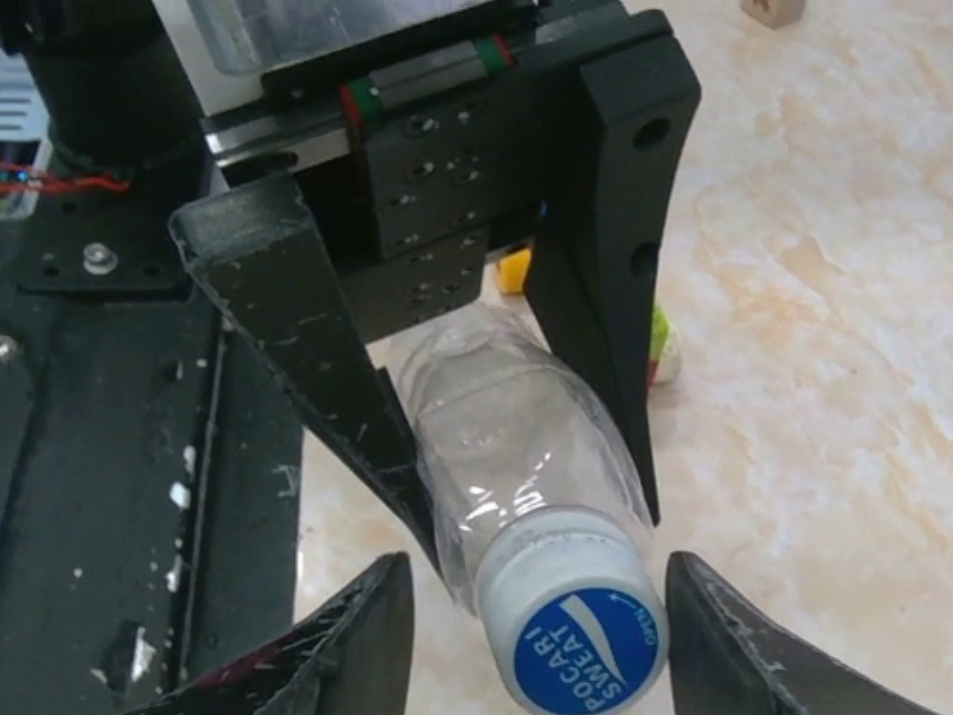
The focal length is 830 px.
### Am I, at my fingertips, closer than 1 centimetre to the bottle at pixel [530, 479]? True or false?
false

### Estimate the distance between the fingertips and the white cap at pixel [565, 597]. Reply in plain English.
The white cap at pixel [565, 597] sits 20 millimetres from the gripper's fingertips.

